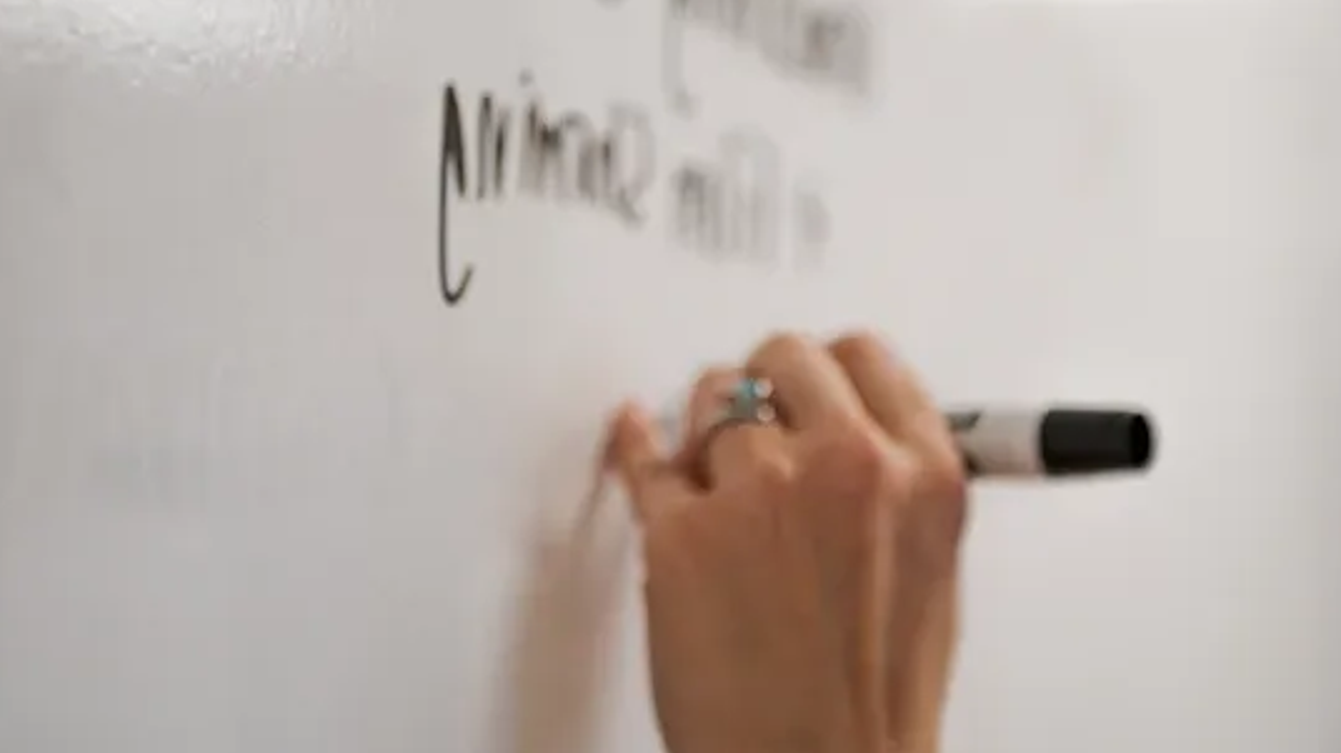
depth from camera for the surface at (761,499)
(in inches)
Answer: 26.5
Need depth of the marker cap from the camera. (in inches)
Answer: 27.1
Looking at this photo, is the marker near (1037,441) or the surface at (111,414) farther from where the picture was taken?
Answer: marker near (1037,441)
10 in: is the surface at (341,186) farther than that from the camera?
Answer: yes
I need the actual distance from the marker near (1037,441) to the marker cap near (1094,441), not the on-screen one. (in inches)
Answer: 0.6
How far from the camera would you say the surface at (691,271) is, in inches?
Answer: 29.4
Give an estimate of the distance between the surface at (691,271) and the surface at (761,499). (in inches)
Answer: 3.6
